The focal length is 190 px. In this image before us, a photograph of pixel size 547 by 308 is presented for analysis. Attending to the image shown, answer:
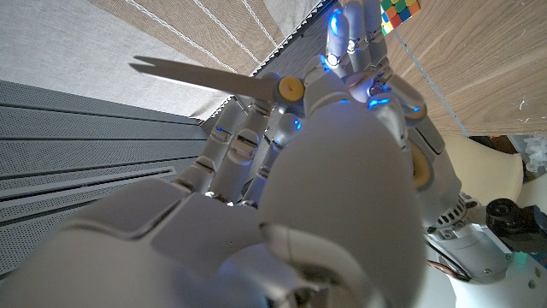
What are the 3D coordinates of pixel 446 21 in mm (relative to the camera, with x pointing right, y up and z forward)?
(303, 229, 340)

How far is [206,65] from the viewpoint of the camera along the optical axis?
0.783 metres

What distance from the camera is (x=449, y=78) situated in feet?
1.370

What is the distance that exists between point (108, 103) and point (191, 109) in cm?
102.7

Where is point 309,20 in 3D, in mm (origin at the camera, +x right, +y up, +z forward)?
(157, 617, 904)

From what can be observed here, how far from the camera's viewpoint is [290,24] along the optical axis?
0.870 metres

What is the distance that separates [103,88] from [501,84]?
3.236 ft

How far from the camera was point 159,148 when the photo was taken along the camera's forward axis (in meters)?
1.665

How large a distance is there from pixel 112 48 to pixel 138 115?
1344 mm

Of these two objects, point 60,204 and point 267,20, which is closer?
point 267,20

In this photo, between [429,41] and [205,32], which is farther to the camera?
[205,32]

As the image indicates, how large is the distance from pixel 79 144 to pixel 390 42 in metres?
1.694

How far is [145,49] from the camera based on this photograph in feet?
1.935

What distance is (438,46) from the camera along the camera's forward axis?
39.3 centimetres

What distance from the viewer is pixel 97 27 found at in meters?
0.480

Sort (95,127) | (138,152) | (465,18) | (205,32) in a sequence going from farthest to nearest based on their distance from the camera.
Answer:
1. (138,152)
2. (95,127)
3. (205,32)
4. (465,18)

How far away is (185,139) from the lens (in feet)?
6.522

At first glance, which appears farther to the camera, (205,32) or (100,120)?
(100,120)

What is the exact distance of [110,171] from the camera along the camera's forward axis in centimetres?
125.1

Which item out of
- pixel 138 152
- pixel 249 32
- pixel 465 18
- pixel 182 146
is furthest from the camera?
pixel 182 146

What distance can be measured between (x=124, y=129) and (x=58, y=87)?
109.9 centimetres

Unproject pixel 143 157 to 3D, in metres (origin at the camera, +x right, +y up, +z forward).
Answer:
(-1.052, 0.019, 1.496)

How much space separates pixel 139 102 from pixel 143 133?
104.1 centimetres
